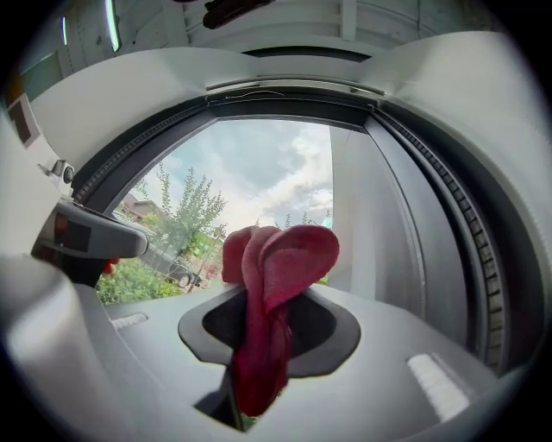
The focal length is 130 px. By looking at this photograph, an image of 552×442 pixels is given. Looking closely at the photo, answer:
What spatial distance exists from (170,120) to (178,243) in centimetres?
310.6

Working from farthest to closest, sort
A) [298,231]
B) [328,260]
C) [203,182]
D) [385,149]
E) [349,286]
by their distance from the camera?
1. [203,182]
2. [349,286]
3. [385,149]
4. [298,231]
5. [328,260]

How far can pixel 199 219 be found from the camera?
2.766m

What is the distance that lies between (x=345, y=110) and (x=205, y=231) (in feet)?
10.597

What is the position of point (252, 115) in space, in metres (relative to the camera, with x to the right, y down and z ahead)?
(-0.101, -0.443, 0.469)

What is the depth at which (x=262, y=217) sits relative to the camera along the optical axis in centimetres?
265.7

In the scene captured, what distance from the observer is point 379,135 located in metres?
0.265

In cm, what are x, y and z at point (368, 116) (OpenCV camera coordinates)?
(31.9, -35.2, 32.2)

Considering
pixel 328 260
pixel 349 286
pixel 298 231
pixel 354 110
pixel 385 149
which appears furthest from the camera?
pixel 349 286

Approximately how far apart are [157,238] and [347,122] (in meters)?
3.606

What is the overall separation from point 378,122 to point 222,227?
3209 mm

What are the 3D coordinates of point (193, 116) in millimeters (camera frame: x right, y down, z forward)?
(-320, -398, 379)

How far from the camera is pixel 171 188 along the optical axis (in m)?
2.252

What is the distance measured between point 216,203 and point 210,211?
10.15 inches

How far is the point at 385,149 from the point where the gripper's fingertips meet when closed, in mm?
370

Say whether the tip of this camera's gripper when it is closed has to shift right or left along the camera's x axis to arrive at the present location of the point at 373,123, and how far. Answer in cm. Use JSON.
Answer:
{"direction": "right", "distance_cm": 30.9}

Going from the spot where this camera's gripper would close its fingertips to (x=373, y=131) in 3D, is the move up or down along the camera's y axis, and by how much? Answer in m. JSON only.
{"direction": "up", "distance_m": 0.314}

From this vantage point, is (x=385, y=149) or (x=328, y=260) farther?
(x=385, y=149)

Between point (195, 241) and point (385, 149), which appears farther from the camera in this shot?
point (195, 241)

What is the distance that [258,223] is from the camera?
2697 millimetres

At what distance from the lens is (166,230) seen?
7.913ft

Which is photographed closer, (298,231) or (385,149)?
(298,231)

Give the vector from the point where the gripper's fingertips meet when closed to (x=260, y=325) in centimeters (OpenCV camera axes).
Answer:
(-0.4, 2.3, -2.9)

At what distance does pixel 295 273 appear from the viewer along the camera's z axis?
78 millimetres

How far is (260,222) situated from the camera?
2.685 m

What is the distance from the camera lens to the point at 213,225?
114.76 inches

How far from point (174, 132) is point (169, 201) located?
2.713 m
